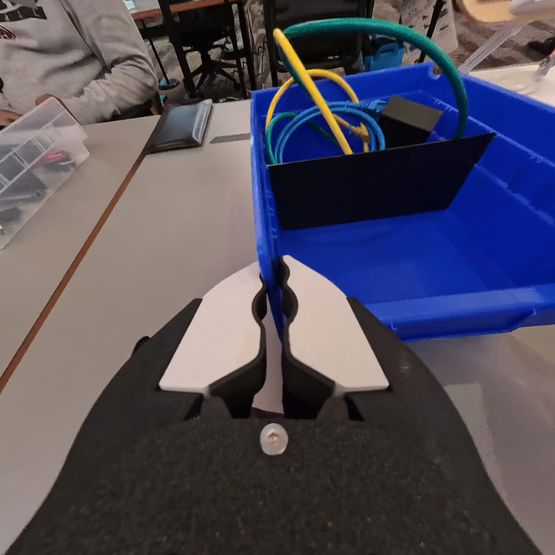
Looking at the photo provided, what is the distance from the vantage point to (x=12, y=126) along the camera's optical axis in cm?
35.8

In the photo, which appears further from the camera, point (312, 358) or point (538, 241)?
point (538, 241)

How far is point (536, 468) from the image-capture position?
146mm

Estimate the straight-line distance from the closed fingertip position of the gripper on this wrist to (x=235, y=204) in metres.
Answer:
0.21

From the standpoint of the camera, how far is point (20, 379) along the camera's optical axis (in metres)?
0.22

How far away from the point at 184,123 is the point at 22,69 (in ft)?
1.96

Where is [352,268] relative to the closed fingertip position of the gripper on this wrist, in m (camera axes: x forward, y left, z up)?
(0.078, -0.072, -0.001)

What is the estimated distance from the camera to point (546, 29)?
2.26 m

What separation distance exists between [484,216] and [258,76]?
3.07 meters

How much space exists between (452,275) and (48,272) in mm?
466

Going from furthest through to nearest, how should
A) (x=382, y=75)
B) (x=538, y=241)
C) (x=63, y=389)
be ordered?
(x=382, y=75) > (x=63, y=389) > (x=538, y=241)

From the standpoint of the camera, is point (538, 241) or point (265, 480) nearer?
point (265, 480)

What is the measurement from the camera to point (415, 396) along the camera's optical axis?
0.06 m

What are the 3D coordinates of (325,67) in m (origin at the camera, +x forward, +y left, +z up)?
(1.334, -0.277, 1.205)

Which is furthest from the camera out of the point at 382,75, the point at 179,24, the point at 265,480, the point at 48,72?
the point at 179,24

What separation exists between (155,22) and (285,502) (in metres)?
2.72

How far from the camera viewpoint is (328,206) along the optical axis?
9.37 inches

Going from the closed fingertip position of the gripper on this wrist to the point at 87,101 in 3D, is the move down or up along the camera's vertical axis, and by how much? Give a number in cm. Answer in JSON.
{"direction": "up", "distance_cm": 49.4}

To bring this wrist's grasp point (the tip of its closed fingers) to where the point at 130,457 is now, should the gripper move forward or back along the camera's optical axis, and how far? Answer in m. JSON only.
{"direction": "back", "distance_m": 0.097}

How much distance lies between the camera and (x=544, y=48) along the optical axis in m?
1.97

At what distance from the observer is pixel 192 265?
27.4 cm

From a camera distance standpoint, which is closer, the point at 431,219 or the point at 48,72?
the point at 431,219

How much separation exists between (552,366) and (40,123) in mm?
728

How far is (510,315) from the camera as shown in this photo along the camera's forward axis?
0.13 meters

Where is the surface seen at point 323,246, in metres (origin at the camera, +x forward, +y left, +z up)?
(0.243, -0.048, 0.033)

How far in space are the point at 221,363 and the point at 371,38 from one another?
256.1 centimetres

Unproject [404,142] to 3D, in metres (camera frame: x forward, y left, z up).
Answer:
(0.243, -0.132, 0.140)
